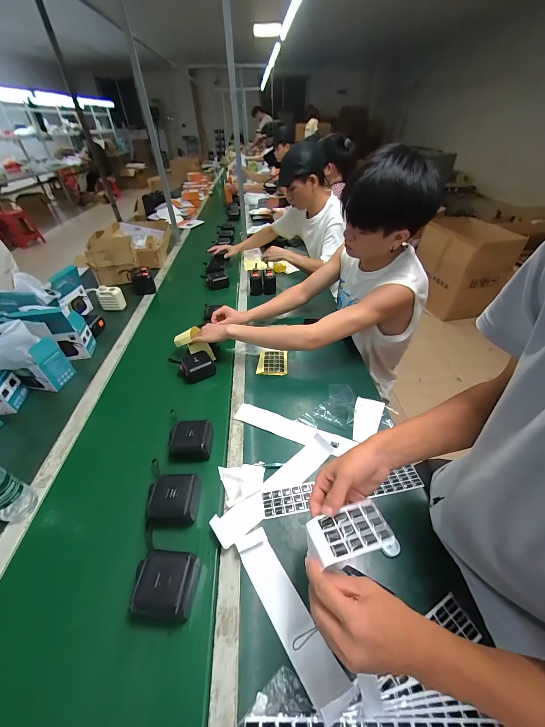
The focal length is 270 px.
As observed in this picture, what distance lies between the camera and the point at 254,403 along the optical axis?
0.767m

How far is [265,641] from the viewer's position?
430 millimetres

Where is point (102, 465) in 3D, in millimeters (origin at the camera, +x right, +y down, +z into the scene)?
(-473, 282, 748)

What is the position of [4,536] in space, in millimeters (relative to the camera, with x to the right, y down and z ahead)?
(-533, 343, 534)

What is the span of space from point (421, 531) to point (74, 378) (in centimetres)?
106.3

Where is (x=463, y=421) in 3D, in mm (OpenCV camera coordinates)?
(281, 85, 395)

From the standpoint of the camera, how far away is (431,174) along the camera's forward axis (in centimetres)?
57.1

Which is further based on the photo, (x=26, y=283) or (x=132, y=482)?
(x=26, y=283)

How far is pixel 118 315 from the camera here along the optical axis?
1153 millimetres

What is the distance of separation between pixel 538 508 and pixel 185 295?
57.85 inches

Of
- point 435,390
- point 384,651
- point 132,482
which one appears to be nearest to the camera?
point 384,651

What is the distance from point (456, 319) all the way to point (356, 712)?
2.472m

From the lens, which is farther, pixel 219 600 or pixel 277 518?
pixel 277 518

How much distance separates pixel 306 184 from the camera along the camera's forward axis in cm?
117.2

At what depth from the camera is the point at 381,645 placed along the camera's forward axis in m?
0.267

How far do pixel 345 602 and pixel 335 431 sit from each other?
1.396 feet

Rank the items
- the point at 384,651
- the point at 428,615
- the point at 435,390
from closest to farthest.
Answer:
the point at 384,651, the point at 428,615, the point at 435,390

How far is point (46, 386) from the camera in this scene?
0.804 metres

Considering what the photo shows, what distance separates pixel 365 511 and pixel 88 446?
0.732 m

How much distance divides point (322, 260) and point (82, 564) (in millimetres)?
1350

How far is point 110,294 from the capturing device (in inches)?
42.87

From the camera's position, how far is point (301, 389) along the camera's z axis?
0.821 m

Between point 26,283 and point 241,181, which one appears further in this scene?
point 241,181
